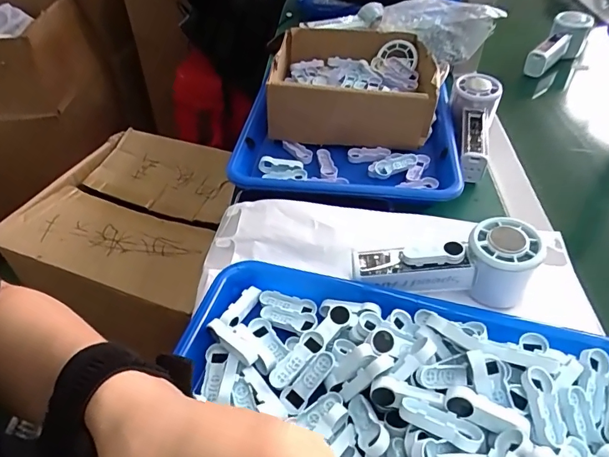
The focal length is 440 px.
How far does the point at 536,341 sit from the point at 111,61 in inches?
60.00

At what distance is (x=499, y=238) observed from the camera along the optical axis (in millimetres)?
359

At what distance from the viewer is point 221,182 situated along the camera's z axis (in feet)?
2.839

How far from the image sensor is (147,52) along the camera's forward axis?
1412mm

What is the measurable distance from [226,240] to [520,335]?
0.269 metres

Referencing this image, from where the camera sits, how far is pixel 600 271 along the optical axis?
2.975 ft

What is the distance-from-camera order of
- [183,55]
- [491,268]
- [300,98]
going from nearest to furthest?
[491,268] → [300,98] → [183,55]

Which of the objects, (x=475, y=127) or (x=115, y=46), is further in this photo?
(x=115, y=46)

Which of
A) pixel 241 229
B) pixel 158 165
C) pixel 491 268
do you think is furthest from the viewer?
pixel 158 165

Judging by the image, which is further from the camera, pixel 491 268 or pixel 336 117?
pixel 336 117

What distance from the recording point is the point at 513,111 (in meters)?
0.820

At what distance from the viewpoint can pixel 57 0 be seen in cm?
139.8

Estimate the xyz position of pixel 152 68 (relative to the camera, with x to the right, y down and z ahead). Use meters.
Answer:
(-0.492, -0.517, 1.433)

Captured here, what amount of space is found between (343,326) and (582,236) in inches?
32.58

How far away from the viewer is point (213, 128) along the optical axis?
1.404 m

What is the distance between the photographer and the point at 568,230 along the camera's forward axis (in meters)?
0.976

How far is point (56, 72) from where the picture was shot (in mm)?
1440

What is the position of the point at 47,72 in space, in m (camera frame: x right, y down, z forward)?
(-0.825, -0.501, 1.427)

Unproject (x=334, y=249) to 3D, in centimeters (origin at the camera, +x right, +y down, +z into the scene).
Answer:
(2.9, 2.1, 42.7)

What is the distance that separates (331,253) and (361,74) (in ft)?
1.054

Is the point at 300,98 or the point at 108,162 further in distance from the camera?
the point at 108,162

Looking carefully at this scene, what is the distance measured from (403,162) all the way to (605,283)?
26.20 inches

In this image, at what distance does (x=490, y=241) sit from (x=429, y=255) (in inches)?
1.96
